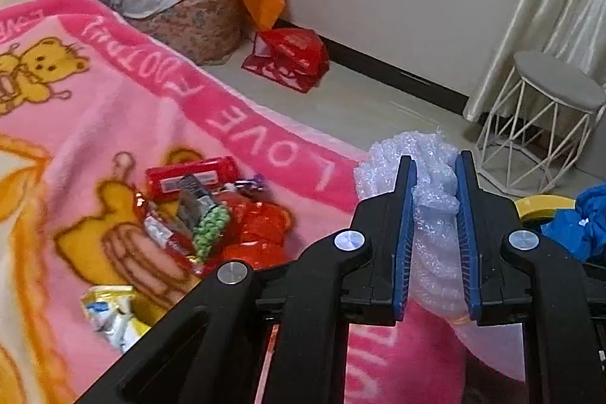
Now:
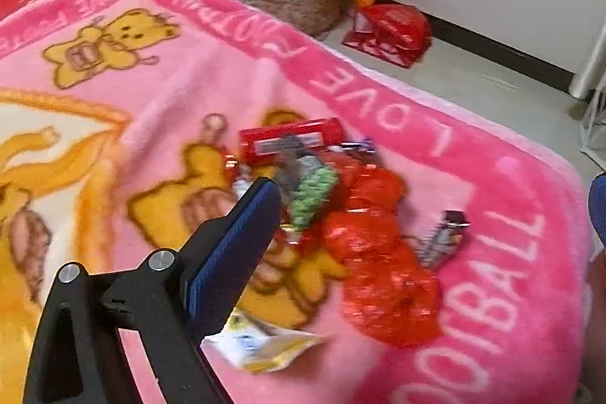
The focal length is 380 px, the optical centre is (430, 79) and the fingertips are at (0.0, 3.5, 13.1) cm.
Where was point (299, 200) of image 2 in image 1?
[199, 234]
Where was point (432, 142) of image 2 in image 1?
[317, 177]
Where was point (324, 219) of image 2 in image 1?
[221, 251]
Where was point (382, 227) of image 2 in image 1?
[270, 257]
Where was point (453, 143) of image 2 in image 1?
[336, 178]
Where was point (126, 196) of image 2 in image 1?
[53, 232]
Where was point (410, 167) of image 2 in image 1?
[296, 201]
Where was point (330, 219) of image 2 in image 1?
[226, 251]
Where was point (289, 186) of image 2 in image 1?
[191, 222]
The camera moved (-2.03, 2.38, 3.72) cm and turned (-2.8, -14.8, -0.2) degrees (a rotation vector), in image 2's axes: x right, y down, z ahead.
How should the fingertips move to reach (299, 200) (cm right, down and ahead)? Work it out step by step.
Match in image 1: (199, 234)
Lens distortion: too large to triangulate
Estimated depth ≈ 23.1 cm
Right of the camera ≈ -8.7 cm
Down from the camera ≈ 8.0 cm
From the fingertips = (right, down, depth) - fingertips = (-8.7, 8.0, 23.1) - (0.0, 3.5, 13.1) = (-8.7, 4.5, 10.0) cm
Between the fingers? no
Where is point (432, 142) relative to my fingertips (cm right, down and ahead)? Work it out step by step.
Match in image 1: (317, 177)
Lens distortion: too large to triangulate
Estimated depth ≈ 36.4 cm
Right of the camera = (x - centre x) × depth / focal length = (432 - 430) × 36.4 / 380 = 0.2 cm
Down from the camera = (y - centre y) × depth / focal length = (142 - 79) × 36.4 / 380 = 6.0 cm
From the fingertips = (right, down, depth) - fingertips = (0.2, 6.0, 36.4) - (0.0, 3.5, 13.1) = (0.2, 2.5, 23.3) cm
Between the fingers? no
